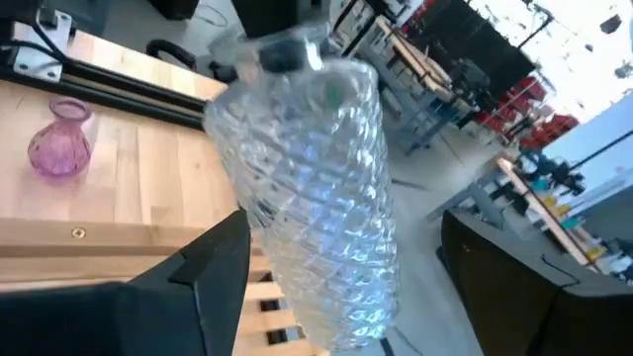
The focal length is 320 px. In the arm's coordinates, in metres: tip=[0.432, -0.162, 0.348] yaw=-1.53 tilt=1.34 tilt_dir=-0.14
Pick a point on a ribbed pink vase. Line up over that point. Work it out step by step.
Ribbed pink vase: pixel (60, 149)
Where the gripper would land: below the picture
Error right in the picture ~ -0.183 m
Error up in the picture ~ 0.247 m
Picture right, in the arm's axes = (cos(yaw), sin(yaw)) = (cos(-1.53), sin(-1.53)) = (0.041, -0.999)
Picture up, in the arm's axes = (-sin(yaw), cos(yaw)) = (0.999, 0.041)
Move = error right * picture right + error up * picture up = -0.183 * (0.041, -0.999) + 0.247 * (0.999, 0.041) = (0.239, 0.193) m
New position = tip + move = (0.432, -0.162) + (0.239, 0.193) = (0.671, 0.031) m
Length of the move = sqrt(0.239**2 + 0.193**2) = 0.307 m
Lined up before the move (within 0.02 m)? 0.307 >= 0.02, so no
